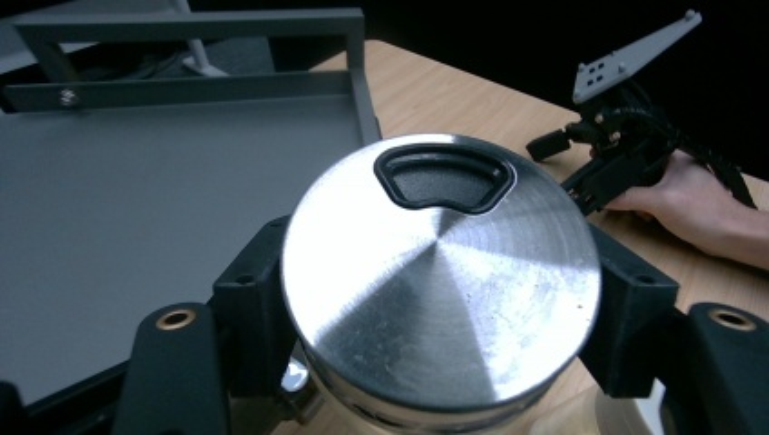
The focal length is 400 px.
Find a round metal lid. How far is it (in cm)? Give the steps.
Position in the image: (441, 289)
Endpoints: (283, 280), (599, 280)
Size in pixels = 599 − 283 = 316 px
True size ≈ 5.8 cm
Distance = focal length × true size ÷ size in pixels = 400 × 5.8 ÷ 316 = 7.3 cm
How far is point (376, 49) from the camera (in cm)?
54.4
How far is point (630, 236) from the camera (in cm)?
34.6
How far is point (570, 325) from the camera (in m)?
0.068
